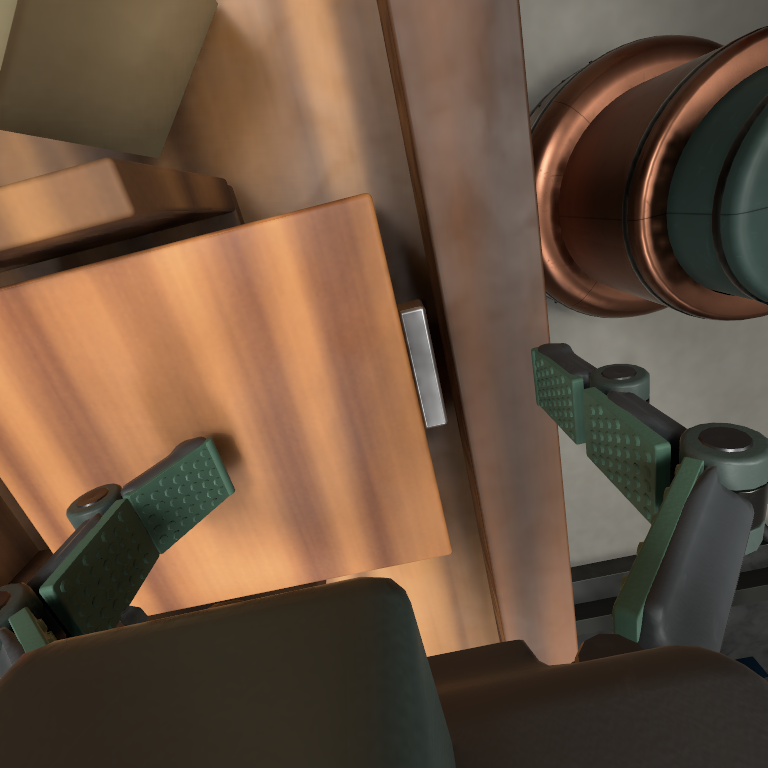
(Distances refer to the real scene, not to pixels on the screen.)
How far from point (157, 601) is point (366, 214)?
196 mm

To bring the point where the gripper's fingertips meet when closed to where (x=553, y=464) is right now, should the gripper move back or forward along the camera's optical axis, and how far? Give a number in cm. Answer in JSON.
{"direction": "forward", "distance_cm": 7.3}

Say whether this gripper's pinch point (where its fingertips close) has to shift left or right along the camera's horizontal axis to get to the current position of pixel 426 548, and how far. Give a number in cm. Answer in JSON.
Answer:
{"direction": "right", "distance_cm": 2.7}

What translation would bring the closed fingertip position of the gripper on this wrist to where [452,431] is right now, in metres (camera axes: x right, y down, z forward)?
(0.052, 0.018, 0.109)

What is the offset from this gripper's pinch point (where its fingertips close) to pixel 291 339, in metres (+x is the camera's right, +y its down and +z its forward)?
(-0.026, -0.029, -0.016)

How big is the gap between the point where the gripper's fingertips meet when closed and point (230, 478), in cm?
6.2

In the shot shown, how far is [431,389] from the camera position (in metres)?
0.20

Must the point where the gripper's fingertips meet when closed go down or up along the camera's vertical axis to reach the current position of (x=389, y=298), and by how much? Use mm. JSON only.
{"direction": "up", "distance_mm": 43}

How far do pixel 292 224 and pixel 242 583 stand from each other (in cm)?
16.0

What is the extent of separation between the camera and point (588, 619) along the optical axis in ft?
4.56

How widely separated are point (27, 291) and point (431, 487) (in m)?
0.16

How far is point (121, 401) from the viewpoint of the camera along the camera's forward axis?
16.3 centimetres

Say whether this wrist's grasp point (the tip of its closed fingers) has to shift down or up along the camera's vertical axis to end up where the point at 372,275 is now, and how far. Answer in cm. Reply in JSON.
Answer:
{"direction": "up", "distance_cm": 5.0}

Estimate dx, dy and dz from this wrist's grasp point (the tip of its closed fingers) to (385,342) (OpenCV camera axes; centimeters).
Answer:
(0.8, -2.8, -1.4)

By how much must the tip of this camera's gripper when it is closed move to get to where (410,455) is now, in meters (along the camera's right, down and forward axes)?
(0.018, 0.016, 0.004)

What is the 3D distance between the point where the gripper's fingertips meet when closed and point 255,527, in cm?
7.1

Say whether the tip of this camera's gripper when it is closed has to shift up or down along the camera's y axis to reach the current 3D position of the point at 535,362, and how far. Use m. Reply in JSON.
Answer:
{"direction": "up", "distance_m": 0.021}

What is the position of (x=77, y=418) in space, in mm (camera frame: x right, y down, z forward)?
(-117, 13, 165)

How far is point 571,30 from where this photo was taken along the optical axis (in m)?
0.90

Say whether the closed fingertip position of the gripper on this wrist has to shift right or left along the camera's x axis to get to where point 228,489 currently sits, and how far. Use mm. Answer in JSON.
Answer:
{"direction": "left", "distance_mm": 51}
